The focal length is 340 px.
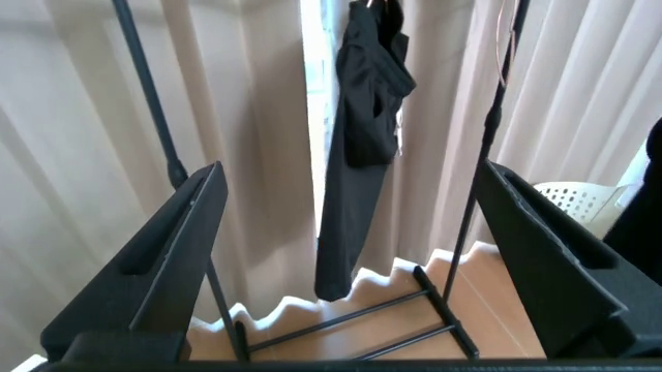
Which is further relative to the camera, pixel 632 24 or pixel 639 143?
pixel 639 143

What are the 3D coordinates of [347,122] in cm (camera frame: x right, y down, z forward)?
(2.8, -9.8, 51.6)

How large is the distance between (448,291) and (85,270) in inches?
47.38

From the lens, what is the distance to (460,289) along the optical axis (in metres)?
1.389

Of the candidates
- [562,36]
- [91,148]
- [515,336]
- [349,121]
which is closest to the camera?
[349,121]

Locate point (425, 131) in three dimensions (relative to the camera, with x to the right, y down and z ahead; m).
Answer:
(0.311, -0.176, 1.086)

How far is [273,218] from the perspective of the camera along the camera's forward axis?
1096 millimetres

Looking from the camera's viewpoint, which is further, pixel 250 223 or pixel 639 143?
pixel 639 143

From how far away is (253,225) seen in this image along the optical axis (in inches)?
41.29

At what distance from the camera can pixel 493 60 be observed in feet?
3.328

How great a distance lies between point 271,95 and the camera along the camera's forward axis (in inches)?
33.53

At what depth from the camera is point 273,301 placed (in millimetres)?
1311

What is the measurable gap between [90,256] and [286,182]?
0.609 metres

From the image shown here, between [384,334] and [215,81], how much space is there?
1036 millimetres

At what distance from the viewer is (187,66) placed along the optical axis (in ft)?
2.435

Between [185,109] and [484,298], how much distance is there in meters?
1.281

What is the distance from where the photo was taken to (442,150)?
1.095 m

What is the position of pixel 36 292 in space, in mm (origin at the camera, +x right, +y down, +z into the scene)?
(-876, 321, 1005)

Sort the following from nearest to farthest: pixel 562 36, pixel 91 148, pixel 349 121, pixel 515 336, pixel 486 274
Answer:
pixel 349 121, pixel 91 148, pixel 562 36, pixel 515 336, pixel 486 274

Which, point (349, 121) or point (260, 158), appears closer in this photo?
point (349, 121)

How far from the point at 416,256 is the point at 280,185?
0.726 meters

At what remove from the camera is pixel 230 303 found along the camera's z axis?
123.4 centimetres

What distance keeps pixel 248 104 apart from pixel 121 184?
38.9 centimetres
